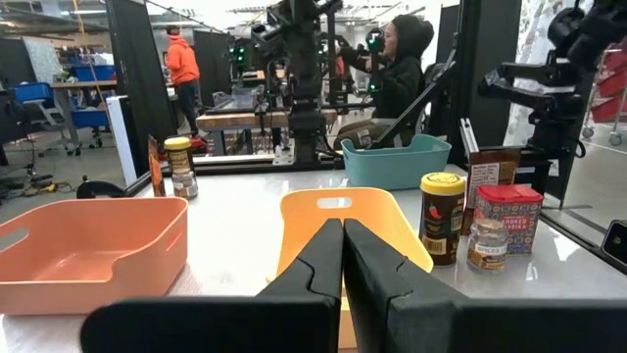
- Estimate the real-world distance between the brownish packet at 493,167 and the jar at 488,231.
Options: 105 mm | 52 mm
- 105 mm
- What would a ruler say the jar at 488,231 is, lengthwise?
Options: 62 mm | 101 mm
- 62 mm
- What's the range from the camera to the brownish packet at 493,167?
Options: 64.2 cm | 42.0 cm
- 42.0 cm
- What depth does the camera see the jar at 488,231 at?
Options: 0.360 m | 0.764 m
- 0.360 m
